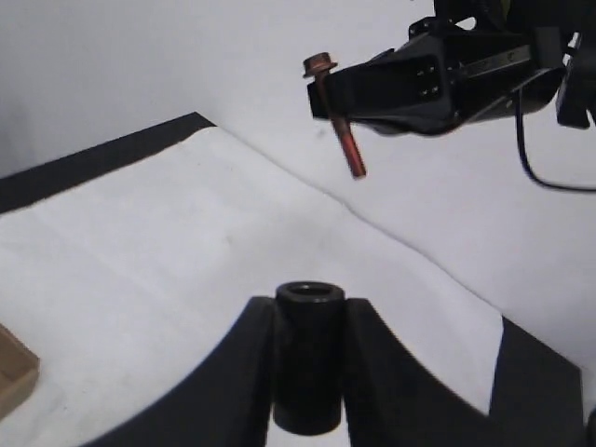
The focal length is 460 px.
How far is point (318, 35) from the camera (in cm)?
65.2
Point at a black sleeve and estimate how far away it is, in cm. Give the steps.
Pixel: (309, 373)
Edges: (276, 358), (342, 359)
Size in pixels = √((342 − 276)² + (359 − 358)²) = 66 px
Real size ≈ 1.6 cm
Distance = focal length × real size / size in pixels = 460 × 1.6 / 66 = 11.2 cm
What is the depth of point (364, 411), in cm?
8.8
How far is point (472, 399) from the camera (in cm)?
56.9
